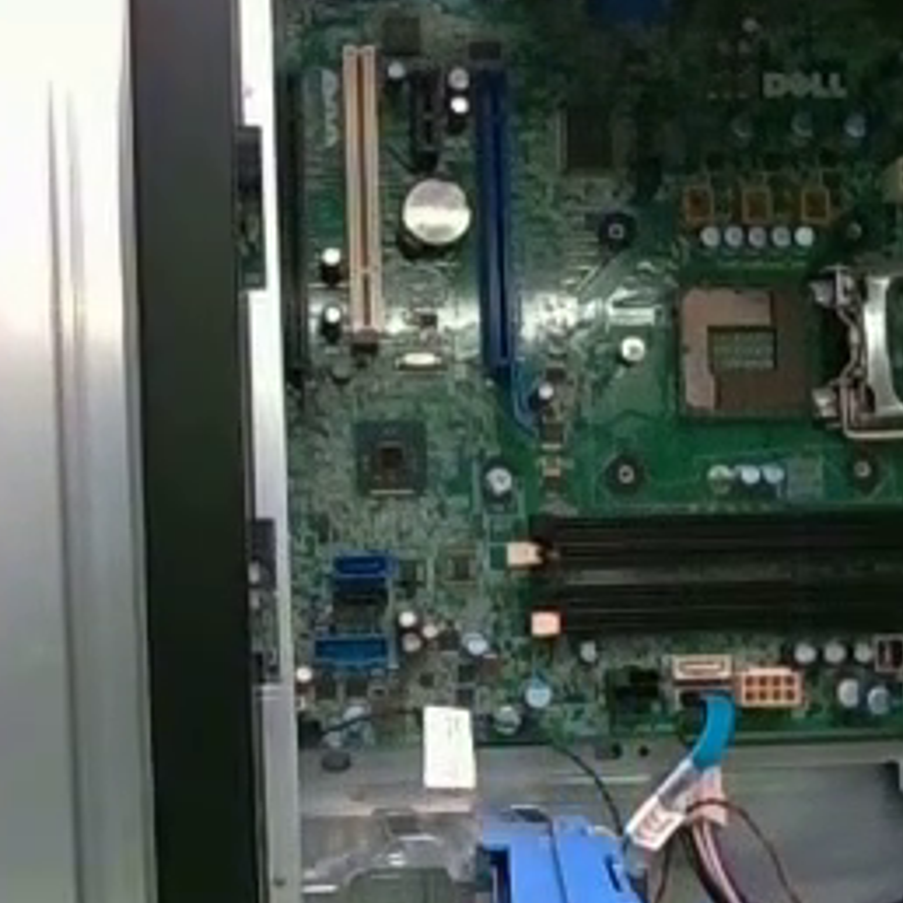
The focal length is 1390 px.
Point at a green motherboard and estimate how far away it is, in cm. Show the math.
Pixel: (582, 484)
Opposite edges: (643, 28), (651, 732)
Size in pixels = √((651 − 643)² + (732 − 28)²) = 704 px
Real size ≈ 21.9 cm
Distance from the camera = focal length × real size / size in pixels = 1390 × 21.9 / 704 = 43.2 cm
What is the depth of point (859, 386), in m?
0.427
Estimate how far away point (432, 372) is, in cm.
42.1
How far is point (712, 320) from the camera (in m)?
0.427
